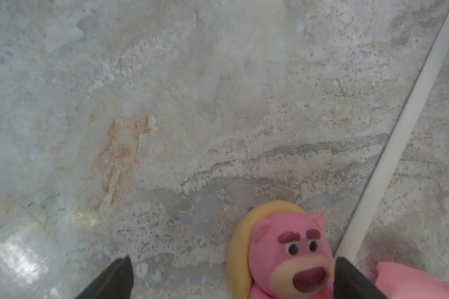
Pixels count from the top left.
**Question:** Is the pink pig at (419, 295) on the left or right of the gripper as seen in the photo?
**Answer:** right

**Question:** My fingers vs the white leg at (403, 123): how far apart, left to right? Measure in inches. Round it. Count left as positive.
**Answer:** -5

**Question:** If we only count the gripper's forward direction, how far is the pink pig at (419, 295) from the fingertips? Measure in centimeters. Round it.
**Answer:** 1

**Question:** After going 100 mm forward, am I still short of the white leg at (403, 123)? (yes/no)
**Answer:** no

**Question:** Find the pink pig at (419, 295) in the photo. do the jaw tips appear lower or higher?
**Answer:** higher

